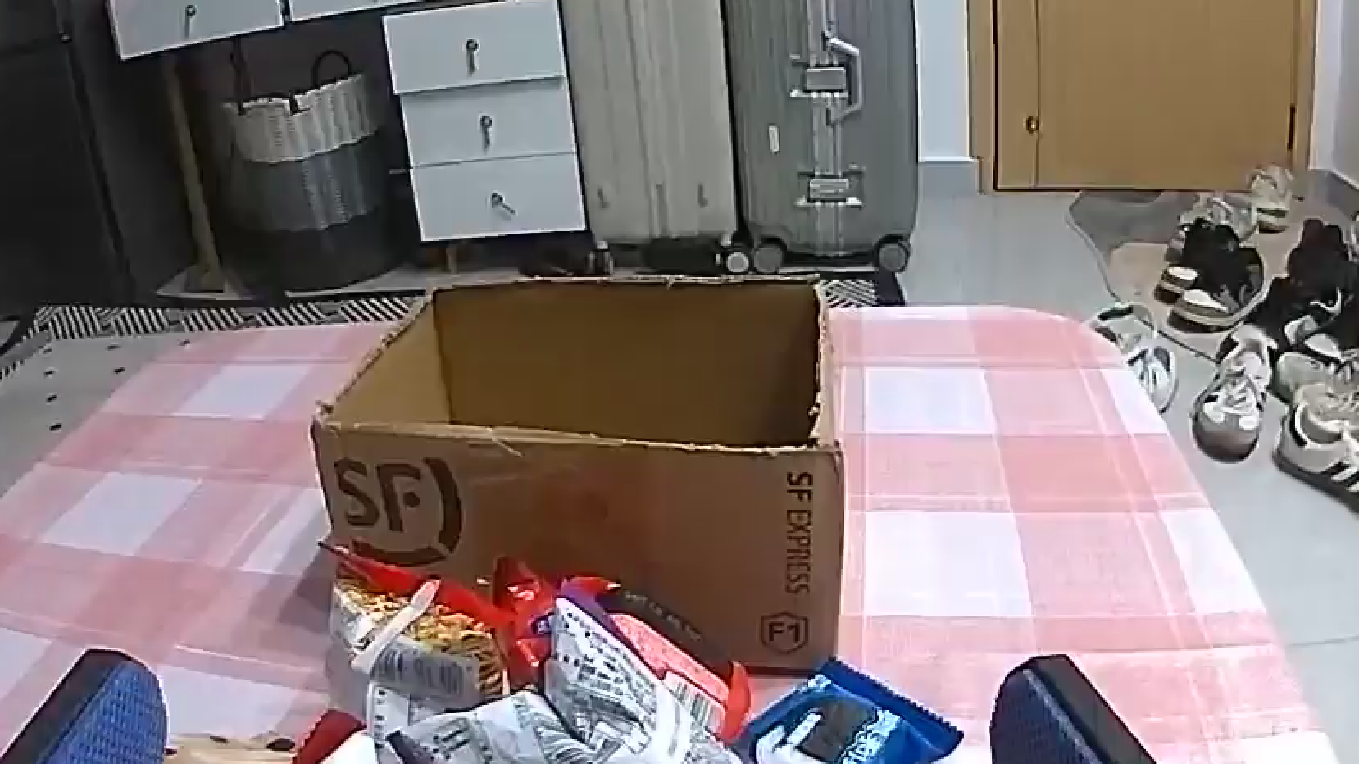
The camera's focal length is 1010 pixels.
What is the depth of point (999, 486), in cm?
47.9
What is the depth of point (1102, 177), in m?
2.26
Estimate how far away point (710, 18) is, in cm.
182.7
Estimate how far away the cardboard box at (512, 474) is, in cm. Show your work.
Actual size ~ 19.9 cm
Opposite edges: (320, 474), (843, 474)
Size in pixels = 843 - 320 = 523 px
Distance from the camera = focal length * actual size / size in pixels = 1010 * 19.9 / 523 = 38.4 cm
